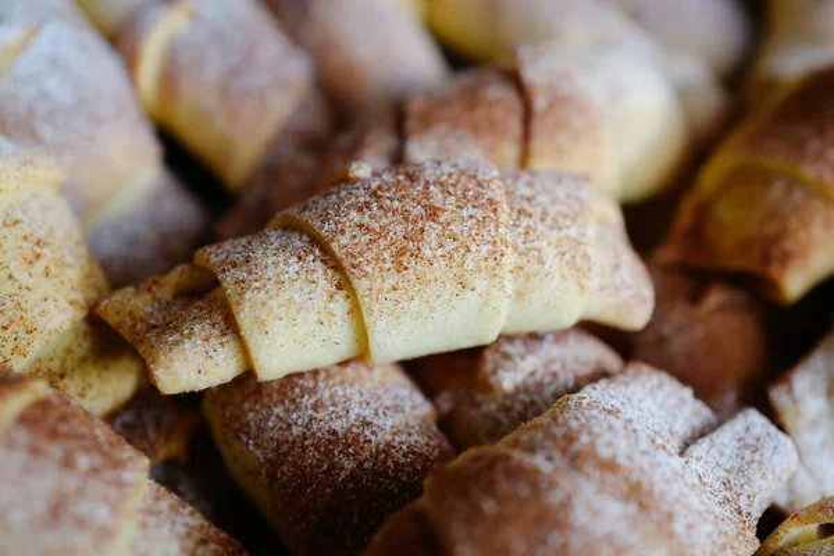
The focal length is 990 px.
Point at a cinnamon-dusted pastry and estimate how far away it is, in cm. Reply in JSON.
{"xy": [389, 274], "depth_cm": 14.6}
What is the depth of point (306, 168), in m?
0.200
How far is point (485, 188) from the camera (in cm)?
15.4
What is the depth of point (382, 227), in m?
0.148
